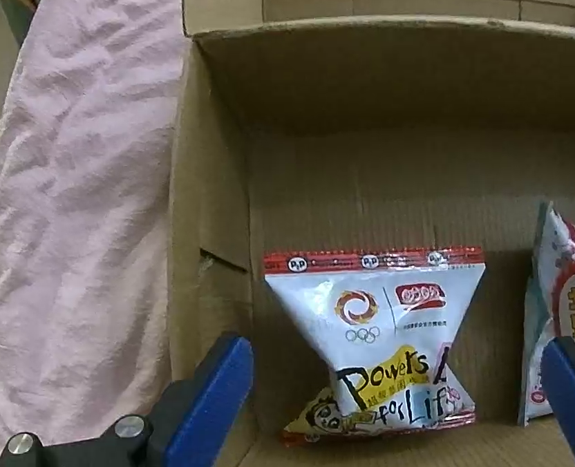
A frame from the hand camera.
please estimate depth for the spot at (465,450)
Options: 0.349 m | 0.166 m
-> 0.166 m
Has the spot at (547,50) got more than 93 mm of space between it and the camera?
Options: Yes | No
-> Yes
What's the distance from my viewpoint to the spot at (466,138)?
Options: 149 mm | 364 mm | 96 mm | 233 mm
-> 233 mm
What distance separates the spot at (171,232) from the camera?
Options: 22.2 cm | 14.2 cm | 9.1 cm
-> 14.2 cm
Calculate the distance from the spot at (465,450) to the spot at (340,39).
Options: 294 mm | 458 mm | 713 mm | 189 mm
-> 189 mm
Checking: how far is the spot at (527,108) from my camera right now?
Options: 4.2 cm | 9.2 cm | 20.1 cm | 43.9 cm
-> 20.1 cm
